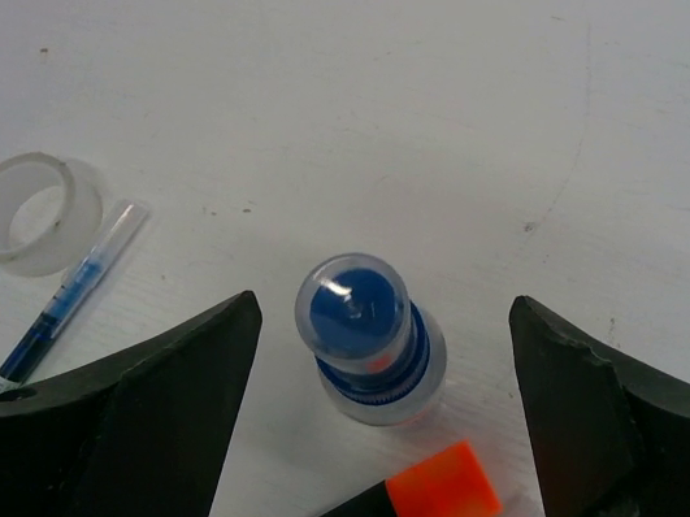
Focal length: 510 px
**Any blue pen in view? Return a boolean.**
true

